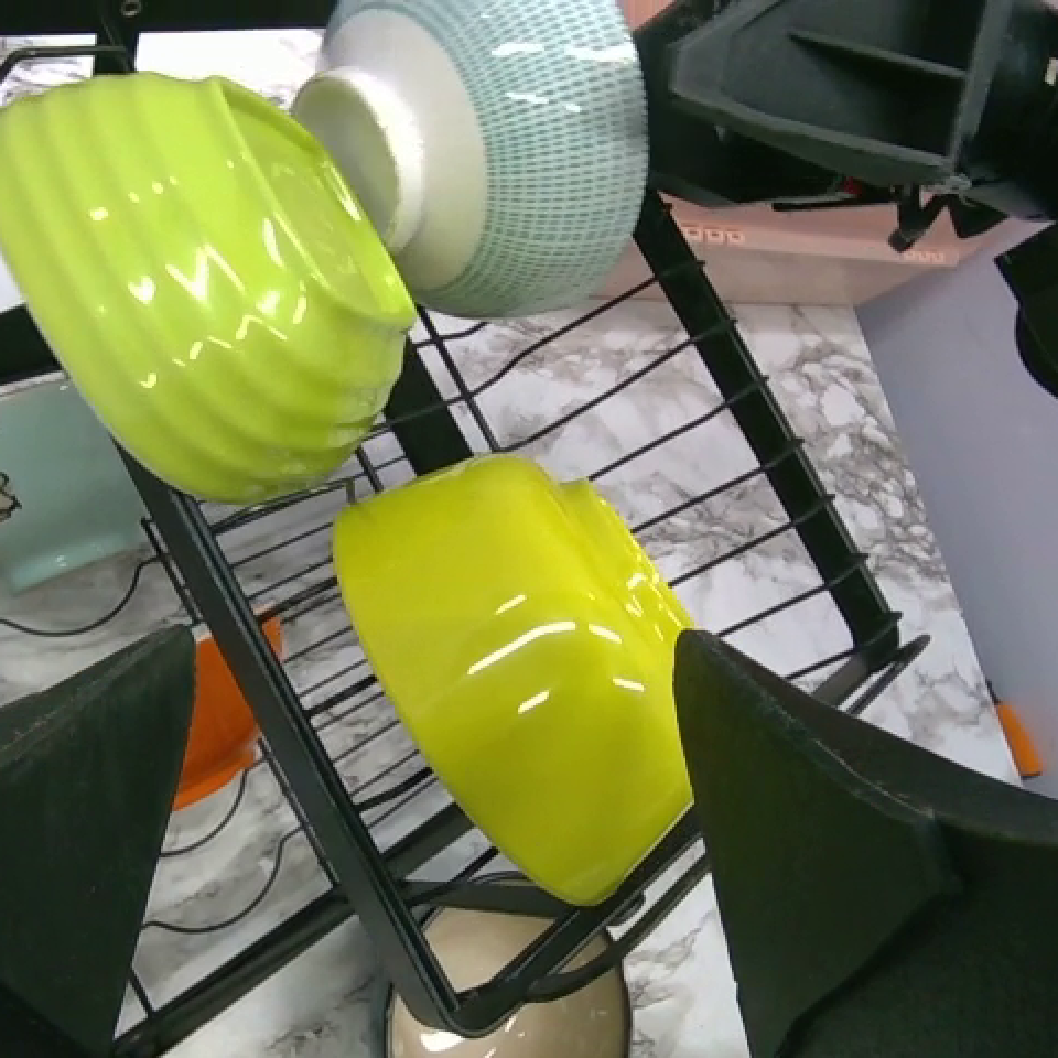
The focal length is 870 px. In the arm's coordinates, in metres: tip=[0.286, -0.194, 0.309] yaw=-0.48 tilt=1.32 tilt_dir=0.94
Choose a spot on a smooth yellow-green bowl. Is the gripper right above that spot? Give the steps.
Smooth yellow-green bowl: pixel (212, 287)
Where the gripper would land: (384, 676)
Error right in the picture ≈ -0.042 m
Error up in the picture ≈ 0.070 m
Picture right, in the arm's axes = (cos(yaw), sin(yaw)) = (cos(-0.48), sin(-0.48)) = (0.887, -0.462)
Picture up, in the arm's axes = (-sin(yaw), cos(yaw)) = (0.462, 0.887)
Move = error right × picture right + error up × picture up = -0.042 × (0.887, -0.462) + 0.070 × (0.462, 0.887) = (-0.005, 0.081) m
Target = tip + move = (0.286, -0.194) + (-0.005, 0.081) = (0.281, -0.113) m
Length of the move = √((-0.005)² + 0.081²) = 0.081 m
Lined up (within 0.02 m)? 0.081 ≥ 0.02, so no
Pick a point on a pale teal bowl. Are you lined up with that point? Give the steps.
Pale teal bowl: pixel (12, 483)
Where the gripper would land: (384, 676)
Error right in the picture ≈ -0.074 m
Error up in the picture ≈ 0.096 m
Picture right, in the arm's axes = (cos(yaw), sin(yaw)) = (cos(-0.48), sin(-0.48)) = (0.887, -0.462)
Picture up, in the arm's axes = (-sin(yaw), cos(yaw)) = (0.462, 0.887)
Move = error right × picture right + error up × picture up = -0.074 × (0.887, -0.462) + 0.096 × (0.462, 0.887) = (-0.021, 0.119) m
Target = tip + move = (0.286, -0.194) + (-0.021, 0.119) = (0.265, -0.075) m
Length of the move = √((-0.021)² + 0.119²) = 0.121 m
Lined up (within 0.02 m)? 0.121 ≥ 0.02, so no
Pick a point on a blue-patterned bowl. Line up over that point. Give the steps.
Blue-patterned bowl: pixel (481, 122)
Where the gripper would land: (384, 676)
Error right in the picture ≈ 0.013 m
Error up in the picture ≈ 0.135 m
Picture right, in the arm's axes = (cos(yaw), sin(yaw)) = (cos(-0.48), sin(-0.48)) = (0.887, -0.462)
Picture up, in the arm's axes = (-sin(yaw), cos(yaw)) = (0.462, 0.887)
Move = error right × picture right + error up × picture up = 0.013 × (0.887, -0.462) + 0.135 × (0.462, 0.887) = (0.074, 0.114) m
Target = tip + move = (0.286, -0.194) + (0.074, 0.114) = (0.360, -0.080) m
Length of the move = √(0.074² + 0.114²) = 0.136 m
Lined up before moving (within 0.02 m)? 0.136 ≥ 0.02, so no
